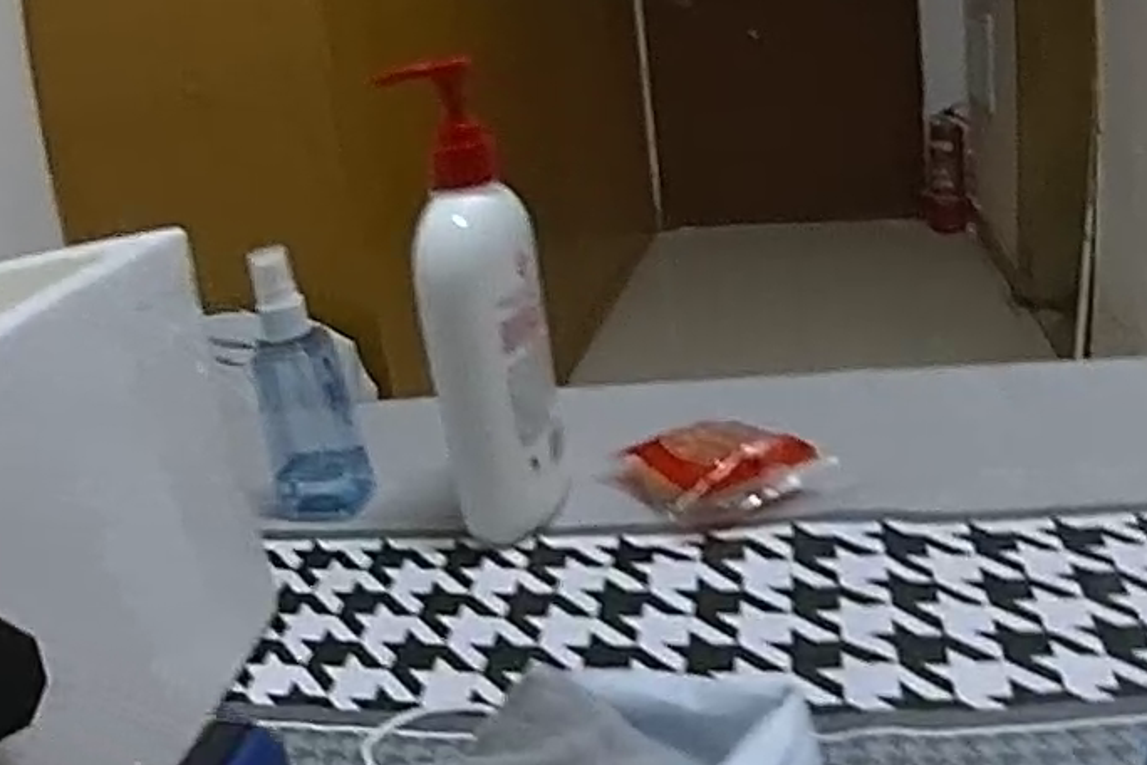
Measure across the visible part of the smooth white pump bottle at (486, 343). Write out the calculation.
True span ≈ 19.8 cm
Endpoints: (441, 59), (518, 537)
Span in pixels = sqrt((518 - 441)^2 + (537 - 59)^2) = 484 px
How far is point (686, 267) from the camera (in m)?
3.48
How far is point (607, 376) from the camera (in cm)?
263.5
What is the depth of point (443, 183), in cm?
38.7
